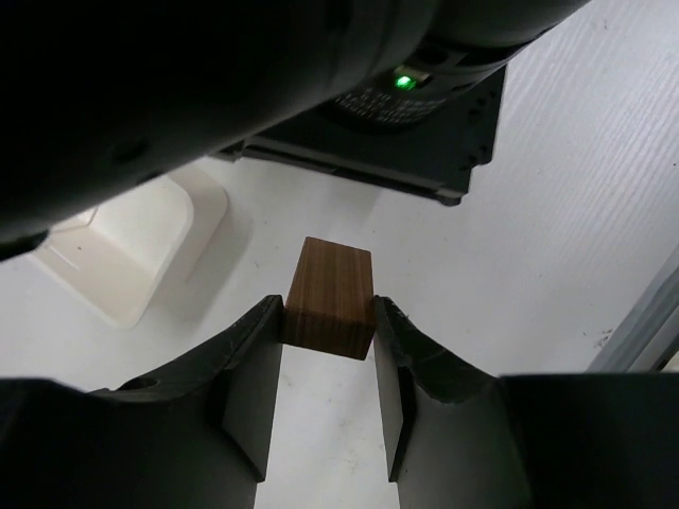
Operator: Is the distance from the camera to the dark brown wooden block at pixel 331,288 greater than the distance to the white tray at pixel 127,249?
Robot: no
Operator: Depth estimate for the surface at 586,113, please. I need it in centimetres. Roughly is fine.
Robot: 22 cm
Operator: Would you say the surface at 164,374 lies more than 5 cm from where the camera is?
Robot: yes
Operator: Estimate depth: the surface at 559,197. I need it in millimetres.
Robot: 233 mm
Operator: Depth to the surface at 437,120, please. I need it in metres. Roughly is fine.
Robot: 0.13 m
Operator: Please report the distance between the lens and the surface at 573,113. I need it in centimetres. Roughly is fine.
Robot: 22 cm
